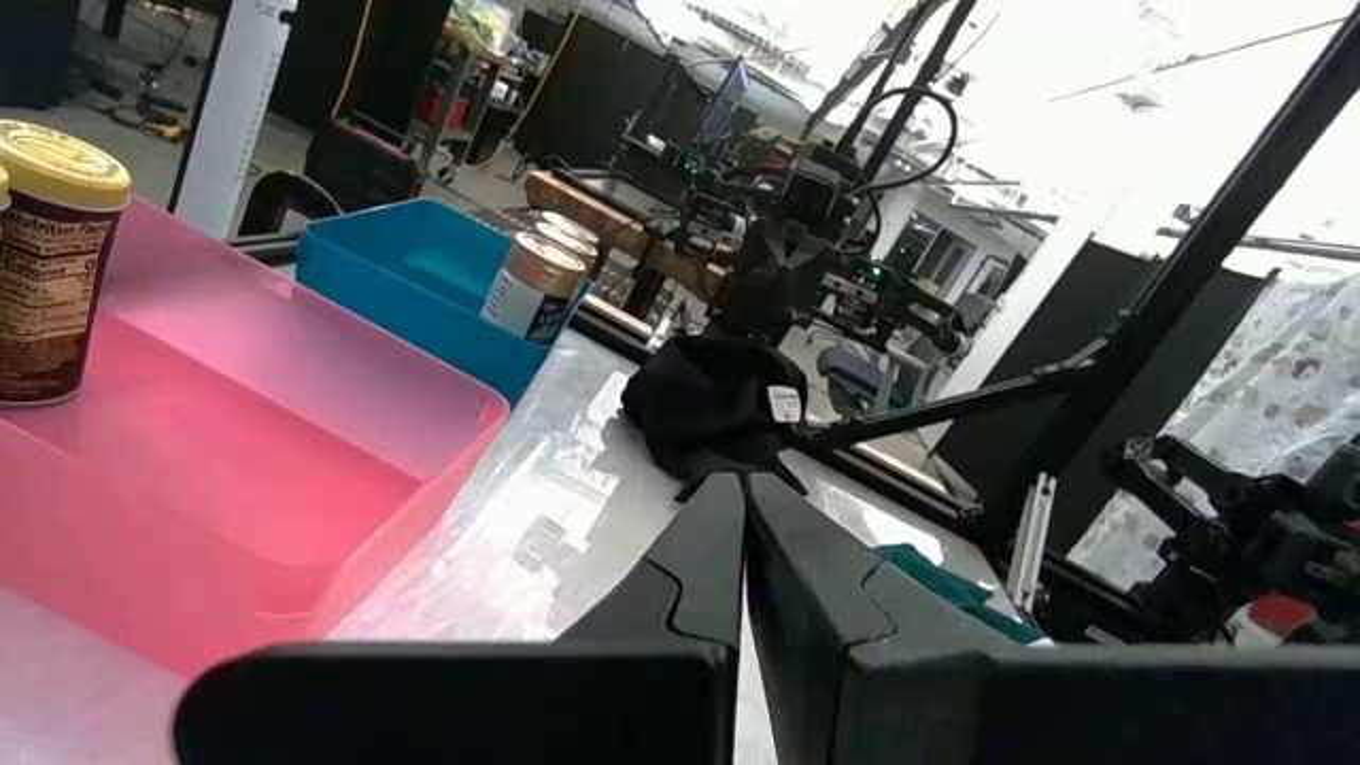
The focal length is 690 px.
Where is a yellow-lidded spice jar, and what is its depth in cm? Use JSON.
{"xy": [69, 181], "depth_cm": 26.3}
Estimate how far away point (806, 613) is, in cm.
7.0
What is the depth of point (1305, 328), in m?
2.49
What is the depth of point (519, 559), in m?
0.38
